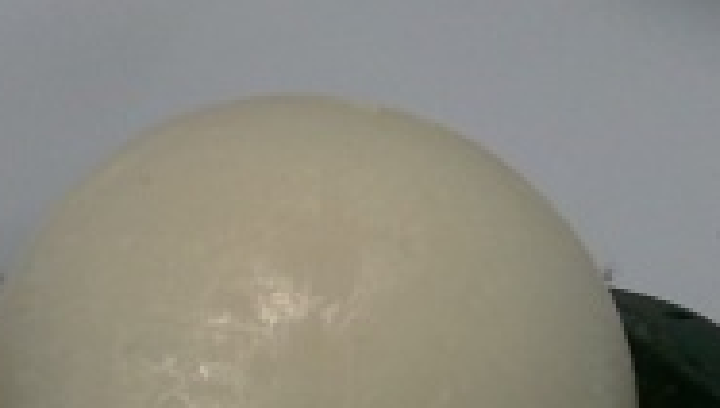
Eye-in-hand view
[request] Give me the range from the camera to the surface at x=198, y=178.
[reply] approximately 79 millimeters
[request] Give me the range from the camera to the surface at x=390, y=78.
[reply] approximately 170 millimeters
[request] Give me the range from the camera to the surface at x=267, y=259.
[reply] approximately 73 millimeters
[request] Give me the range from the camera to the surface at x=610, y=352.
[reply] approximately 82 millimeters
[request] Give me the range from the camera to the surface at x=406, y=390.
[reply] approximately 70 millimeters
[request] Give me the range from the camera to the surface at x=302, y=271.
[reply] approximately 73 millimeters
